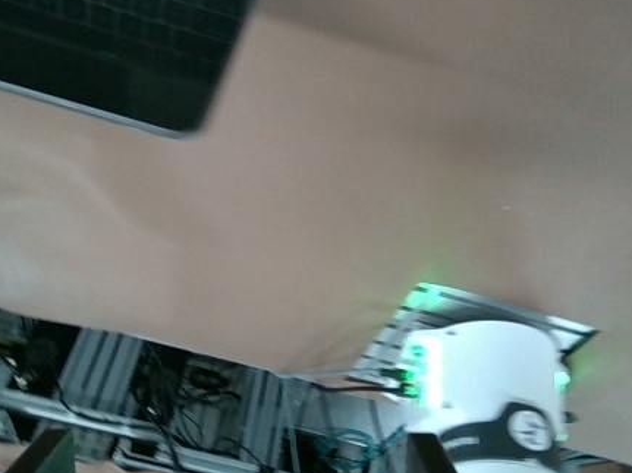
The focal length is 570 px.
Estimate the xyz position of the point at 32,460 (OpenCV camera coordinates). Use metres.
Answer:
(-0.065, 0.052, 0.126)

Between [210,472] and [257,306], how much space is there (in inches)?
30.89

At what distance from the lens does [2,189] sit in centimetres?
53.4

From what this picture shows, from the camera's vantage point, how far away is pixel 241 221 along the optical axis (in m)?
0.534

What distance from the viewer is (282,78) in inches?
16.15

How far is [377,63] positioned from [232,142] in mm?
136

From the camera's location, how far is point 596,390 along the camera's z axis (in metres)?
0.695

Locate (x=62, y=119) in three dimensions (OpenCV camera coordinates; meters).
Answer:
(-0.211, -0.098, 0.458)

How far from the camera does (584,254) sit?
1.696ft

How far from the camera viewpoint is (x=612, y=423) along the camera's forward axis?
754 millimetres

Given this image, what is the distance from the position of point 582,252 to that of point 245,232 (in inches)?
12.05

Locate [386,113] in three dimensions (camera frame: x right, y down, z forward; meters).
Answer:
(0.051, -0.091, 0.424)

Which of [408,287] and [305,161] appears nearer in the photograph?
[305,161]

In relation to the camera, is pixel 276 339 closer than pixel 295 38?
No

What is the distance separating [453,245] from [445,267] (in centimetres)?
3.3

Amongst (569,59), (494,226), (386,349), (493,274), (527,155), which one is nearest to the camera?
(569,59)

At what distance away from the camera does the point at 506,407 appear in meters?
0.542

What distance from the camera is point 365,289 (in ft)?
1.950

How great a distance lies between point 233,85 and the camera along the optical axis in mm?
418

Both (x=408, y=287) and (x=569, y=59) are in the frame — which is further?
(x=408, y=287)

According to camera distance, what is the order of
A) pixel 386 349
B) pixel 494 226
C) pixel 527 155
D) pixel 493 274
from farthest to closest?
1. pixel 386 349
2. pixel 493 274
3. pixel 494 226
4. pixel 527 155

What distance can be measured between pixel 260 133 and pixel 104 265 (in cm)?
27.4

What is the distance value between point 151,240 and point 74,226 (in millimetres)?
82
